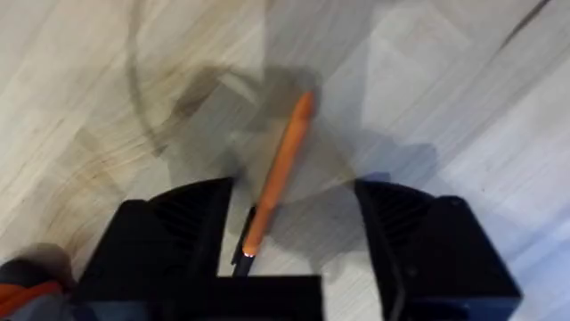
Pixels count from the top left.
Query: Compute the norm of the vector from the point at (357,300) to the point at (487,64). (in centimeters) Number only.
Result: 17.5
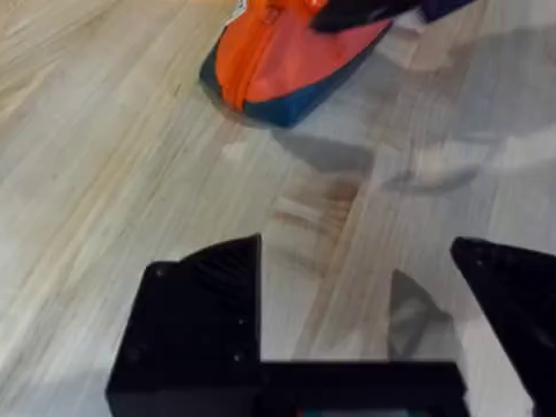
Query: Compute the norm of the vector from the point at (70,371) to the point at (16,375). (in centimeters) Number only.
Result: 2.6
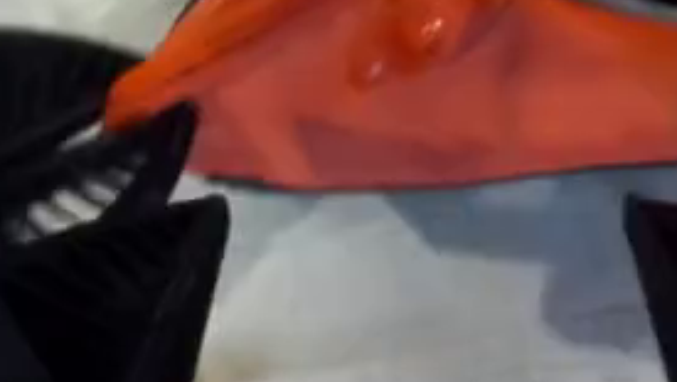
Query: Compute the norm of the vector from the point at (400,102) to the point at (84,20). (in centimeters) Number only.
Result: 18.5
